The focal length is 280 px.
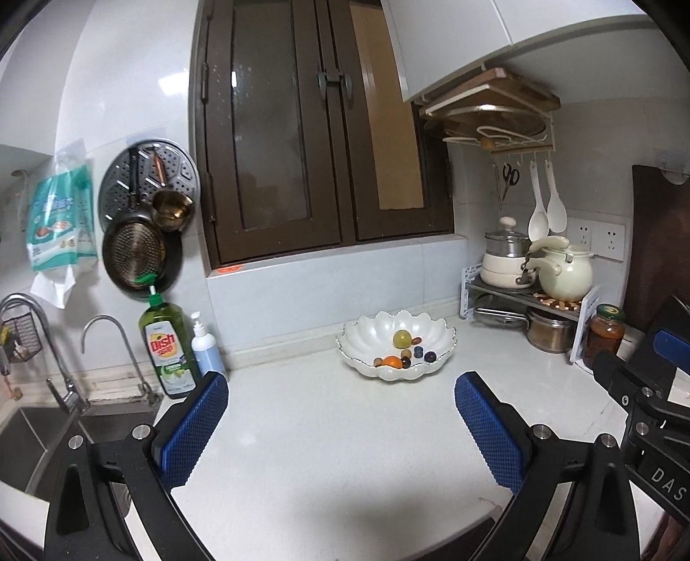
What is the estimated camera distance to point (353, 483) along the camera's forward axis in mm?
323

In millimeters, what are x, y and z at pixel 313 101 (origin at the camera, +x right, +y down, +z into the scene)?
(-87, -504, 656)

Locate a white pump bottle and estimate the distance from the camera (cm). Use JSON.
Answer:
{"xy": [205, 347], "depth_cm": 54.8}

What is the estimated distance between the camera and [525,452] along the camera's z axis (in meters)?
0.056

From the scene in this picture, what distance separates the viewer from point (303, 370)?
0.643m

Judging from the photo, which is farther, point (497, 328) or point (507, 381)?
point (497, 328)

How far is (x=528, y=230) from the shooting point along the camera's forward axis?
65.4 centimetres

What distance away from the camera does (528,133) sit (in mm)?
501

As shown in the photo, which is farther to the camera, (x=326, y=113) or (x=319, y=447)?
(x=326, y=113)

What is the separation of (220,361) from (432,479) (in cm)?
51.6

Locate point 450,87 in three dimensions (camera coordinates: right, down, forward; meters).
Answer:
(0.254, -0.470, 0.513)

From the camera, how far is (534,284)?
0.642 m

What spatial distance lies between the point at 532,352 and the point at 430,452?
41.9cm

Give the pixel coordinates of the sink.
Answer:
[39, 443]

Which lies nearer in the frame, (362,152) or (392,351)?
(392,351)

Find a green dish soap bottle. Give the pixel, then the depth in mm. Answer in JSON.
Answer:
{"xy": [167, 349], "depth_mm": 503}

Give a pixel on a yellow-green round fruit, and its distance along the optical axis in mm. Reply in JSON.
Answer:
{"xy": [402, 338], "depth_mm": 678}

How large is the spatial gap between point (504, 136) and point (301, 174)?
53.5 centimetres

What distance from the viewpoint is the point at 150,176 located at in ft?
1.641

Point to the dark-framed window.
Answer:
(318, 125)

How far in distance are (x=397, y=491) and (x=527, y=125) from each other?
768 mm

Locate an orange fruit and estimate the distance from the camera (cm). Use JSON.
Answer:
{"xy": [392, 361], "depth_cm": 56.1}

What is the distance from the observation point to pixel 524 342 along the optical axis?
630 mm
